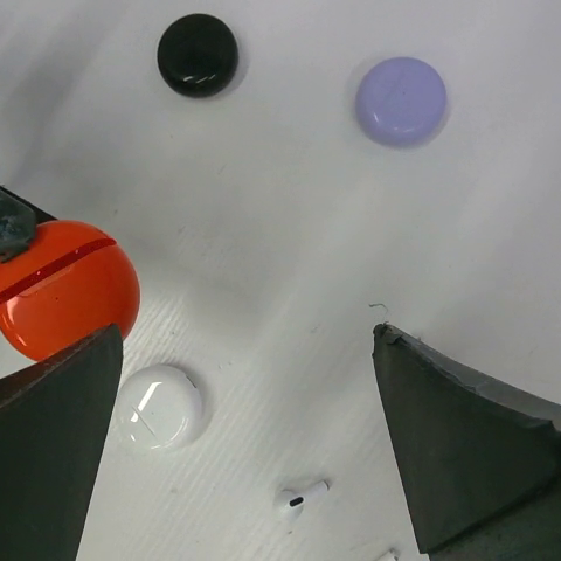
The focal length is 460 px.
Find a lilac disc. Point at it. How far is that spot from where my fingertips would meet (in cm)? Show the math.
Where the fingertips would meet: at (246, 333), depth ≈ 14.9 cm
Lilac disc: at (401, 96), depth ≈ 24.8 cm
Forward = object depth - fingertip depth = 24.8 - 14.9 = 9.9 cm
Right of the fingertips ≈ 8.3 cm
Down from the fingertips ≈ -11.8 cm
Straight-line distance = √(forward² + right² + down²) = √(9.9² + 8.3² + (-11.8)²) = 17.5 cm
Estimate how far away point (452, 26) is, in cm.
26.6
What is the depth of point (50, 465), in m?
0.10
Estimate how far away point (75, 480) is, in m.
0.11
